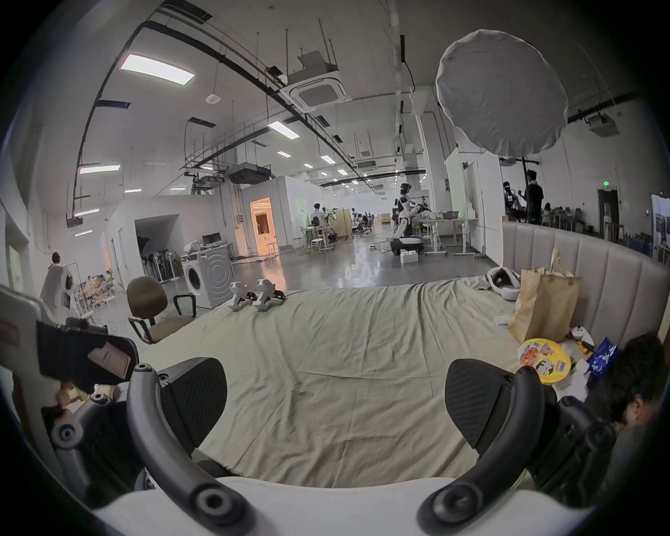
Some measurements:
| 3D dist the spot at pixel (190, 130) to the spot at pixel (195, 118) | 0.69 m |
| far object the spot at pixel (271, 411) vs the spot at pixel (263, 113) | The spot at pixel (263, 113) |
| 3D dist the spot at pixel (263, 113) to the spot at pixel (234, 288) | 6.50 m |
| depth of the spot at pixel (190, 130) | 4.36 m |
| d_depth(the spot at pixel (251, 172), the spot at pixel (435, 163)) | 1.28 m |
| the spot at pixel (234, 288) range from camera | 1.19 m |
